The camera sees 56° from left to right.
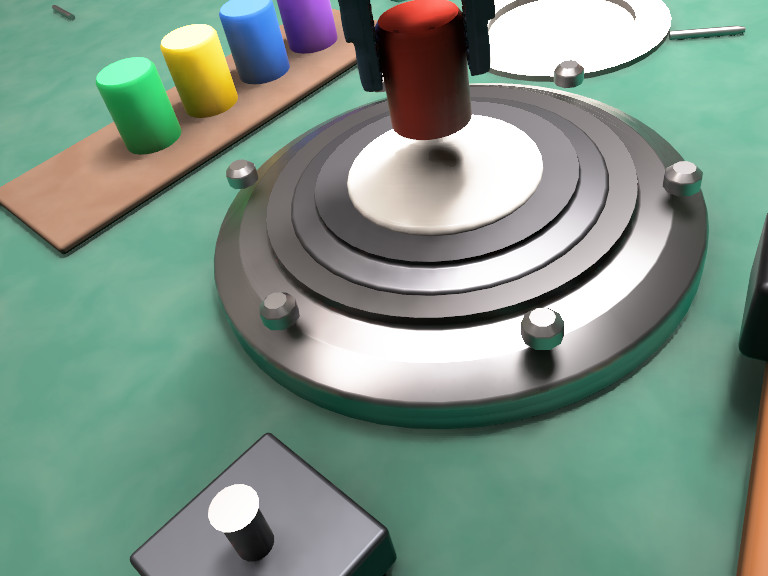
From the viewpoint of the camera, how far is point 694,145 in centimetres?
47.9

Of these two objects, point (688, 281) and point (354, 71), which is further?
point (354, 71)

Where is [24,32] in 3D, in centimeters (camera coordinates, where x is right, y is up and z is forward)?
(-41.0, 29.2, 81.6)

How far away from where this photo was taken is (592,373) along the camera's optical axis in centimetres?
34.2

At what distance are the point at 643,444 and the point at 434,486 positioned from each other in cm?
9.8

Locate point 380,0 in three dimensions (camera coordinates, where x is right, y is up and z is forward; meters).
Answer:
(-0.004, 0.291, 0.724)

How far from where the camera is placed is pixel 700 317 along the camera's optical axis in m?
0.376

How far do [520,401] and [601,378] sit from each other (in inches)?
1.69

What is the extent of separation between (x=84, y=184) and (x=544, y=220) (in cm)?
36.0

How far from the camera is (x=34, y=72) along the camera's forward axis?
0.733 meters

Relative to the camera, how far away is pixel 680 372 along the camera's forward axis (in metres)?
0.354

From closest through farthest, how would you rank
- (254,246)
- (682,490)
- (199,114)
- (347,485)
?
(682,490) < (347,485) < (254,246) < (199,114)

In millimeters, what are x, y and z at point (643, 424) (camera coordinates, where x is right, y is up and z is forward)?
(122, -64, 337)

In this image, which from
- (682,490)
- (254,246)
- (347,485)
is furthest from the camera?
(254,246)

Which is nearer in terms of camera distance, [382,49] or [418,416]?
[418,416]

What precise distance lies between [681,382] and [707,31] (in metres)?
0.351

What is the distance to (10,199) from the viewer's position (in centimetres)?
55.0

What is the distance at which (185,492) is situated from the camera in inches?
13.79

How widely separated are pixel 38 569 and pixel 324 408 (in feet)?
0.499

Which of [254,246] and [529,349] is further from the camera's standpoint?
[254,246]

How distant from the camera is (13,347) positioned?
0.444 m

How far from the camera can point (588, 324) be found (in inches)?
13.76

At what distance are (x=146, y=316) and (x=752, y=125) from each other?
1.375 ft
